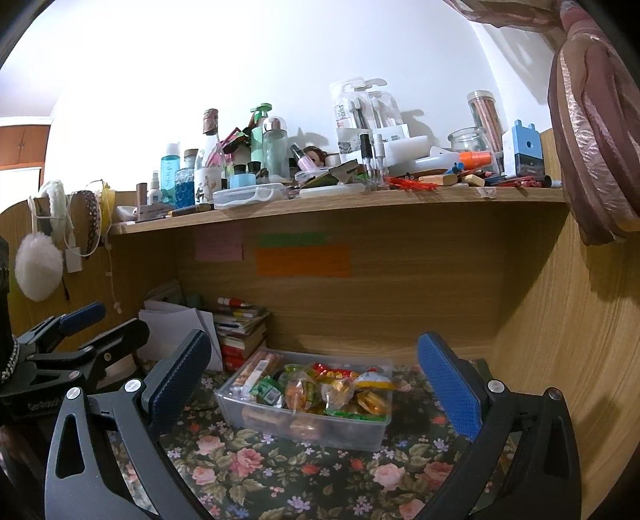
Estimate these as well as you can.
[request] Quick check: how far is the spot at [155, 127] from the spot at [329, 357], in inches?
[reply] It comes to 31.6 inches.
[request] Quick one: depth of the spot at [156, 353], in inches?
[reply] Looks like 17.6 inches.
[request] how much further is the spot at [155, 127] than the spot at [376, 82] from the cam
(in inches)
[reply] 8.7 inches farther.
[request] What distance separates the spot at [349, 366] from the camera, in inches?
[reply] 16.3 inches.
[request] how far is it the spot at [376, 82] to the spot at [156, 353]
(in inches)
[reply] About 27.8 inches.
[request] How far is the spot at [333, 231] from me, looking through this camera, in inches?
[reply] 18.3 inches.
